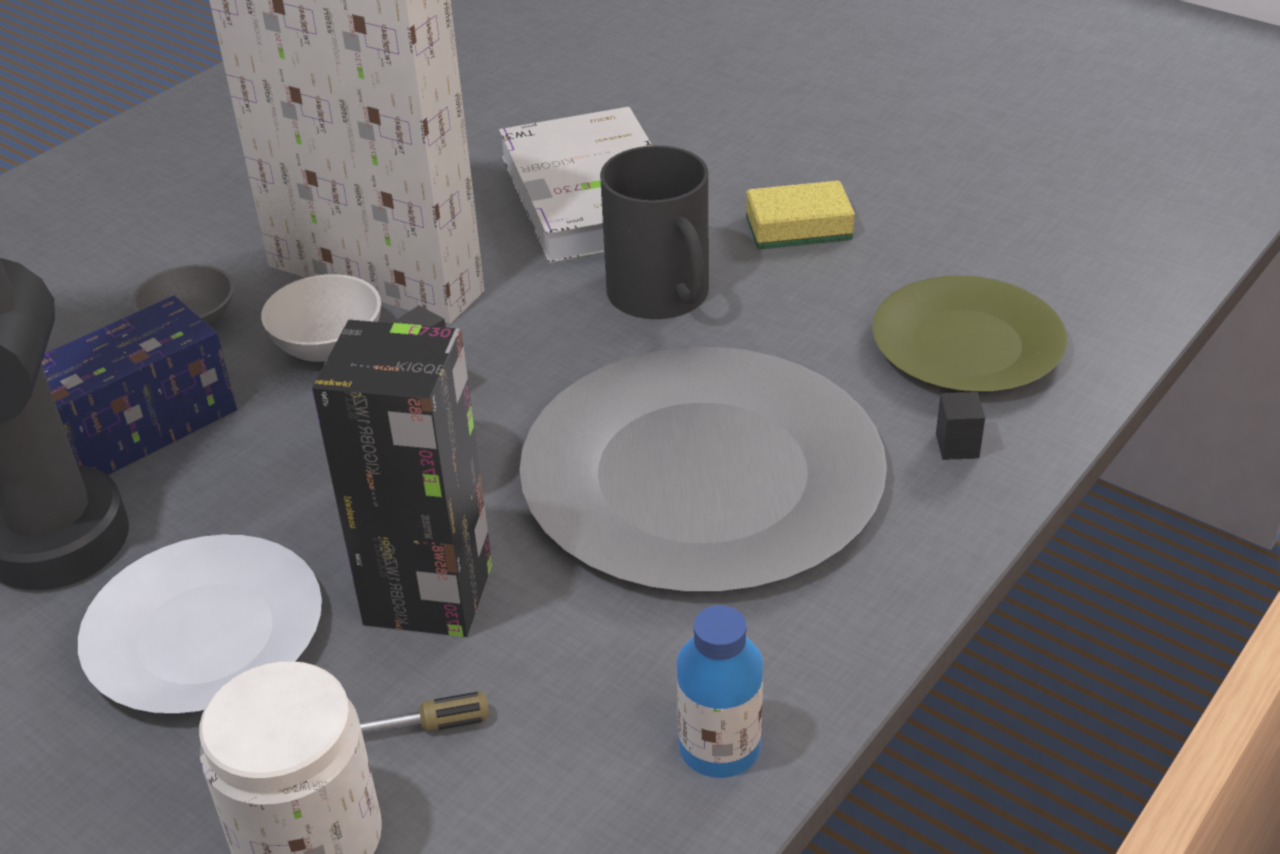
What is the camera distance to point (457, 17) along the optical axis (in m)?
1.73

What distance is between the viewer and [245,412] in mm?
1221

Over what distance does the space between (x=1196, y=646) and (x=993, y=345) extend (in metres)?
0.84

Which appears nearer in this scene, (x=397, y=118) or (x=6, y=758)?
(x=6, y=758)

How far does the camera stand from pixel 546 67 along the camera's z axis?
64.50 inches

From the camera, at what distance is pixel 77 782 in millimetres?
955

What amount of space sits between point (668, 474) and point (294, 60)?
43.1 centimetres

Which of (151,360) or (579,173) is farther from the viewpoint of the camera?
(579,173)

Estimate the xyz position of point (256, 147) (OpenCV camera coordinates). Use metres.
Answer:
(-0.315, -0.230, 1.287)

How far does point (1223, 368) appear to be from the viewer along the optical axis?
1931mm

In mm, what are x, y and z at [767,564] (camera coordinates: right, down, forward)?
(86, 93, 1060)

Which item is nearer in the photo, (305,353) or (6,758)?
(6,758)

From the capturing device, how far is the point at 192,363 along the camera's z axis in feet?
3.84

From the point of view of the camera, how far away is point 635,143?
1.45m

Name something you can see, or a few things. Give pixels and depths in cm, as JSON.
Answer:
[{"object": "screwdriver", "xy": [436, 714], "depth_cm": 96.4}]

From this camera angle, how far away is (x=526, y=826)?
92.1 cm

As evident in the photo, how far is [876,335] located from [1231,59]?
2.067 ft

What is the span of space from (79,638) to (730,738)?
43.4 centimetres
